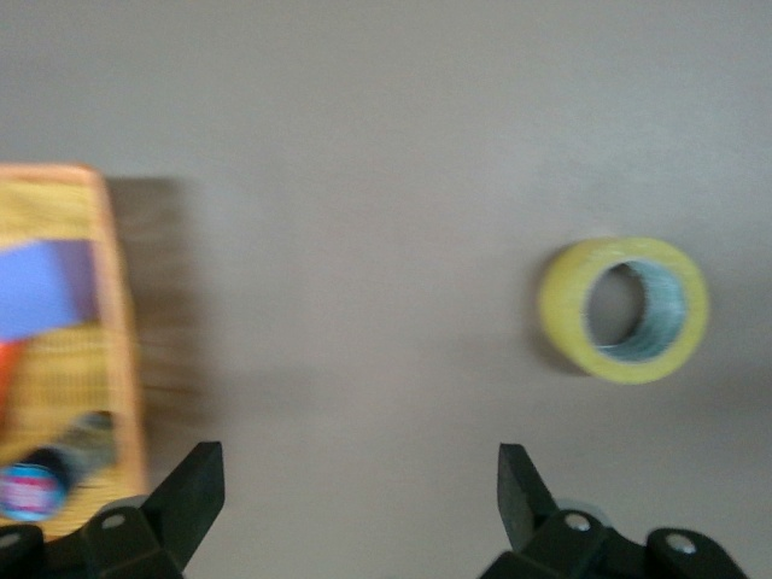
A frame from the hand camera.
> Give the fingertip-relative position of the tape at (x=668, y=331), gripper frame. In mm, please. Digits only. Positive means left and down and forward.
[-230, -16, 204]
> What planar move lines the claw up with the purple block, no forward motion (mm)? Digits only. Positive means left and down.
[225, -61]
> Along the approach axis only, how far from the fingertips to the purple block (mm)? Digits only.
158
